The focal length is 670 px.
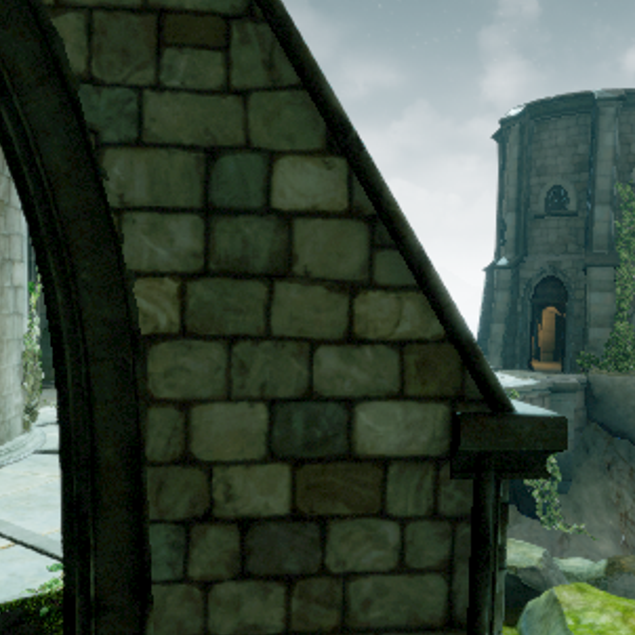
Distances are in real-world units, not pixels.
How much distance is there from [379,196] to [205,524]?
5.92ft

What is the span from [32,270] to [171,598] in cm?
1532

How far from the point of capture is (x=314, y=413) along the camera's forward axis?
330 centimetres

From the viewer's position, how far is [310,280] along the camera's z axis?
329 cm

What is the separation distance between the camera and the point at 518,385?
19.3 m

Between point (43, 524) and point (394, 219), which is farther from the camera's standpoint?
point (43, 524)

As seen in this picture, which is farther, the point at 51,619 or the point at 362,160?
the point at 51,619

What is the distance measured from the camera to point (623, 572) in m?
13.7

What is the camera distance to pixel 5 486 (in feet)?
26.0

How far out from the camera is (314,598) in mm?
3323

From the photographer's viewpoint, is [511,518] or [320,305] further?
[511,518]

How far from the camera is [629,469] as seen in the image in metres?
21.8

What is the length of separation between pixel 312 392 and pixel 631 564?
13.4 meters

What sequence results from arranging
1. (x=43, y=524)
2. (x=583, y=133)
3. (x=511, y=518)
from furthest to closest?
(x=583, y=133) > (x=511, y=518) > (x=43, y=524)

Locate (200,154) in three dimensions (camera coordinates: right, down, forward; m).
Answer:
(-0.56, -0.76, 3.18)

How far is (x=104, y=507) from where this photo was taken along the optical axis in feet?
10.5

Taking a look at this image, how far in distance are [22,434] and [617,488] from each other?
18.3 metres

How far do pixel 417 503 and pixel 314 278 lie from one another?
4.10 feet

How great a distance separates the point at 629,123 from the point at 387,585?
966 inches

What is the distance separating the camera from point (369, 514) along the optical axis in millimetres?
3367

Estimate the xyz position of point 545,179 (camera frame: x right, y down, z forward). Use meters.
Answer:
(8.26, -4.97, 25.21)

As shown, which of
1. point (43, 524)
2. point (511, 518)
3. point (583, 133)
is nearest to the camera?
point (43, 524)

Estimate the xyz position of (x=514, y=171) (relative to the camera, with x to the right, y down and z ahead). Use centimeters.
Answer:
(732, -543, 2589)
